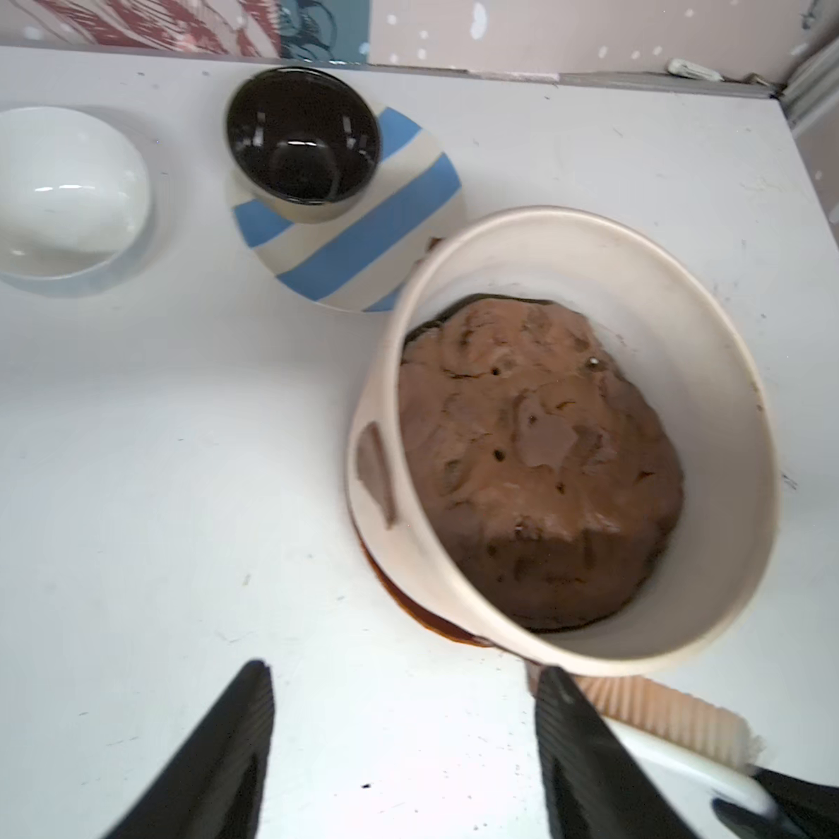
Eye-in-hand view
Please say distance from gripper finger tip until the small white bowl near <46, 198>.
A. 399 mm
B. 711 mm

A.

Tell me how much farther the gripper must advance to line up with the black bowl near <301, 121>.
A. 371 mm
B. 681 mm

A.

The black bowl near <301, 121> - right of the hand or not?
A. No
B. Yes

A.

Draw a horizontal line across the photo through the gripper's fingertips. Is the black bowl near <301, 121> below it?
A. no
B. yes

A.

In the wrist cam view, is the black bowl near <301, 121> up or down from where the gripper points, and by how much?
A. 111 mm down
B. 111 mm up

B.

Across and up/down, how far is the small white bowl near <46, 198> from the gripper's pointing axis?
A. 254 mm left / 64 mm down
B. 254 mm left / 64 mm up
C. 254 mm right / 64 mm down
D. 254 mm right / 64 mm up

B.

